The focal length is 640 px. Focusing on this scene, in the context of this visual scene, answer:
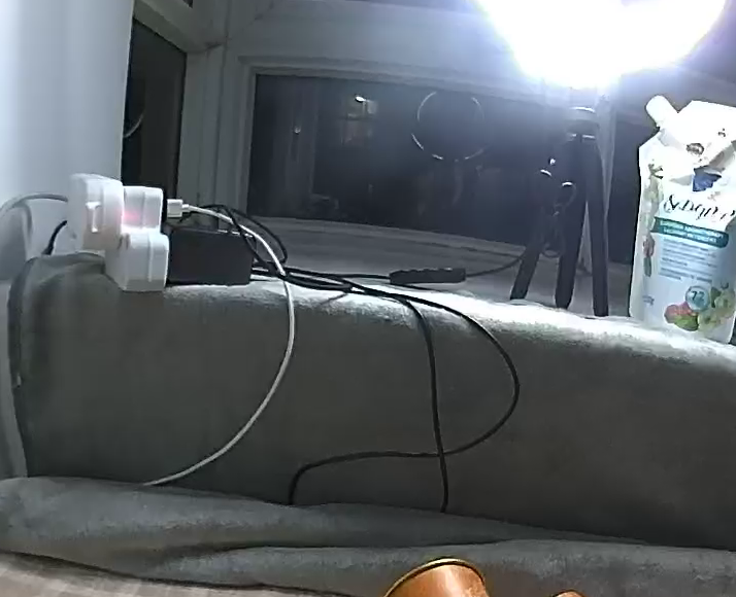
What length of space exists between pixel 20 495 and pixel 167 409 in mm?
128

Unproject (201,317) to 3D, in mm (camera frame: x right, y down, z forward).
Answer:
(-114, 11, 430)

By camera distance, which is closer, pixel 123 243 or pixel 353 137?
pixel 123 243

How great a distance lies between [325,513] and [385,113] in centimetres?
92.2

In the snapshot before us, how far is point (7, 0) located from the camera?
441 millimetres

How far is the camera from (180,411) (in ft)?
1.439

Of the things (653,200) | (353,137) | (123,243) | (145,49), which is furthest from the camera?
(353,137)

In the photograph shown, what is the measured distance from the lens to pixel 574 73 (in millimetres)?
502

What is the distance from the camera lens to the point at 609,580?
397 mm

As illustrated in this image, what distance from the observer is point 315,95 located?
1.186 meters

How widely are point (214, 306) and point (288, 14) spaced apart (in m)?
0.877

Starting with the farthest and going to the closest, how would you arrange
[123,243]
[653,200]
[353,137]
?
[353,137]
[653,200]
[123,243]

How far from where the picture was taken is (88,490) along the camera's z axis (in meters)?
0.413

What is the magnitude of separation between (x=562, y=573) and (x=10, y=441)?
17.14 inches

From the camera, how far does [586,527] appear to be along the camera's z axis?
0.438 meters

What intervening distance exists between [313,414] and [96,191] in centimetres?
21.7

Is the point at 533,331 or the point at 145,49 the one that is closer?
the point at 533,331

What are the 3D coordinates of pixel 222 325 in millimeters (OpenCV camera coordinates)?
(-100, 18, 430)

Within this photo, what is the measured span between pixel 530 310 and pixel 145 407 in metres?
0.290

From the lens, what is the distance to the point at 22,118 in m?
0.497

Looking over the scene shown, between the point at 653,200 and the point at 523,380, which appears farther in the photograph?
the point at 653,200

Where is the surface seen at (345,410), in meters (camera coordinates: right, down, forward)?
(-0.015, 0.077, 0.432)

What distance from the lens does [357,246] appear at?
1.202 metres
